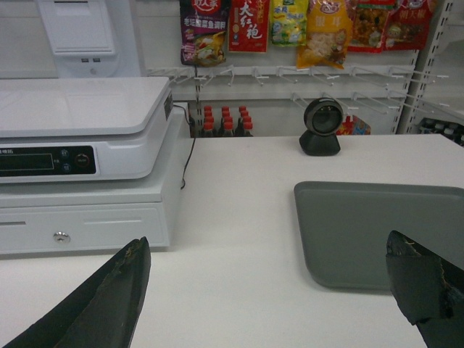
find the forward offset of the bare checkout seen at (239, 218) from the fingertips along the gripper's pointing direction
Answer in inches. 12.6
